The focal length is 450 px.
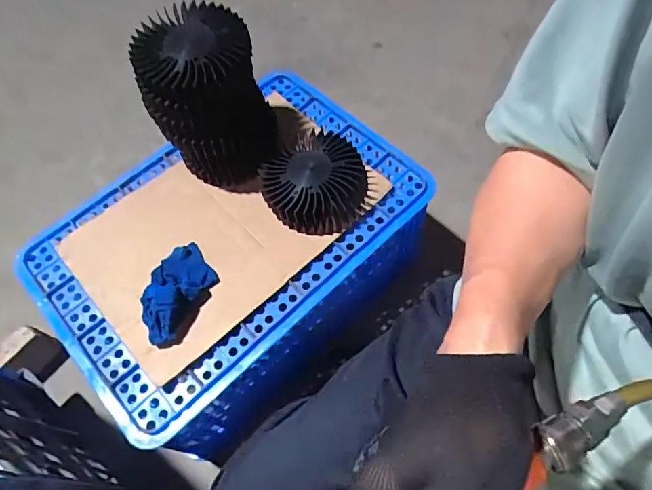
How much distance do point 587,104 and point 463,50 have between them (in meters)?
0.92

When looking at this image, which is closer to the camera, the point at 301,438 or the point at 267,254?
the point at 301,438

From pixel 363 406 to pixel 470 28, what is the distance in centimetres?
95.8

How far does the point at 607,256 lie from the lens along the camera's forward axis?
30.7 centimetres

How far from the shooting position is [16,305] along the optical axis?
968 mm

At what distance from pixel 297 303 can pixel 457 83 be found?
2.598 feet

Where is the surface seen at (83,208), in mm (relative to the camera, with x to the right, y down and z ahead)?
(-398, -59, 741)

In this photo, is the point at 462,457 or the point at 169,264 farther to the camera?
the point at 169,264

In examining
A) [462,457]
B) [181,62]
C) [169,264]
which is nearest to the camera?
[462,457]

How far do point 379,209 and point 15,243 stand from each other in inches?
30.58

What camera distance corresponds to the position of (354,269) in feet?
2.25

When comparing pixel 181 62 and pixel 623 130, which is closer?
pixel 623 130

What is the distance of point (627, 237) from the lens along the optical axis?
280 mm

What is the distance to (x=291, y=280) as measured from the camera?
669 millimetres

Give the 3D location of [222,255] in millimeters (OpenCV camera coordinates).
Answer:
(-159, 16, 694)

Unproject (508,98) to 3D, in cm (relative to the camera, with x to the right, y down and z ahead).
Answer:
(13.0, -10.4, 32.3)

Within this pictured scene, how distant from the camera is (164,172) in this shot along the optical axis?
0.78m

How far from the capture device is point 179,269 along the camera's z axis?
64.7 centimetres

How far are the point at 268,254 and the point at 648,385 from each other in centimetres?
52.3

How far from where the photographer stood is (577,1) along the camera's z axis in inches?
10.73

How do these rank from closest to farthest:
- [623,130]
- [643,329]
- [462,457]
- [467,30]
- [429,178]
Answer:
1. [462,457]
2. [623,130]
3. [643,329]
4. [429,178]
5. [467,30]

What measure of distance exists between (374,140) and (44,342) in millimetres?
682

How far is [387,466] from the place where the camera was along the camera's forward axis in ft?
0.68
